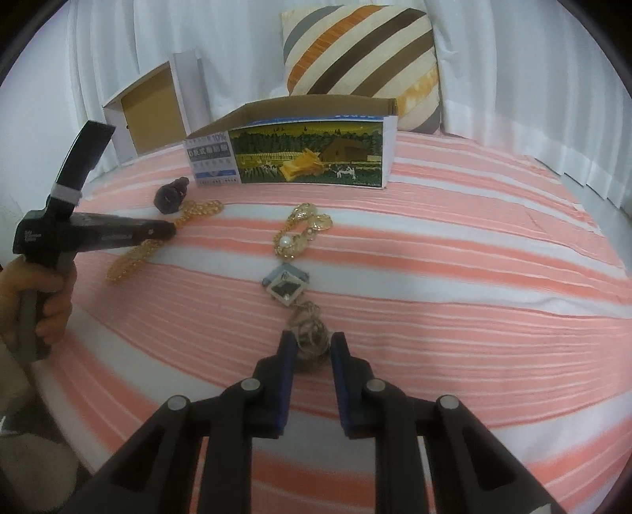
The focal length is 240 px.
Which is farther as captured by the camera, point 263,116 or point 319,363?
point 263,116

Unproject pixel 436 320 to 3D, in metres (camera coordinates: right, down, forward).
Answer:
(0.078, 0.030, 0.135)

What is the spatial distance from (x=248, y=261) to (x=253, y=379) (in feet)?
0.411

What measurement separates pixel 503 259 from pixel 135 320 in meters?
0.314

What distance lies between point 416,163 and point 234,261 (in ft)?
0.984

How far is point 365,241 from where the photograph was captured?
19.4 cm

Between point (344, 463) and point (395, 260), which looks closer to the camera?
point (344, 463)

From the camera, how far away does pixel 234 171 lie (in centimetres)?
29.0

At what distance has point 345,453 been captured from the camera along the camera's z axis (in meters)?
0.088

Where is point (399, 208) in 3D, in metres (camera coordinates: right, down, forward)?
(0.088, -0.065, 0.228)

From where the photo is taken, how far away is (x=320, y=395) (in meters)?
0.112

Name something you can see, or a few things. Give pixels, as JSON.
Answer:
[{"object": "gold chain necklace", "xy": [302, 233]}]

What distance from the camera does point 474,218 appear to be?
8.19 inches

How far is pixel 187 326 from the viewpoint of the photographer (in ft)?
0.487

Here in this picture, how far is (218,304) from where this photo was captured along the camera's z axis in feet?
0.527

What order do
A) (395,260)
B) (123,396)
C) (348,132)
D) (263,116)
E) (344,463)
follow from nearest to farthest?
(344,463) < (123,396) < (395,260) < (348,132) < (263,116)

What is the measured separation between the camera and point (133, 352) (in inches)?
5.24

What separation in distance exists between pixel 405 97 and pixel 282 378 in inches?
22.99
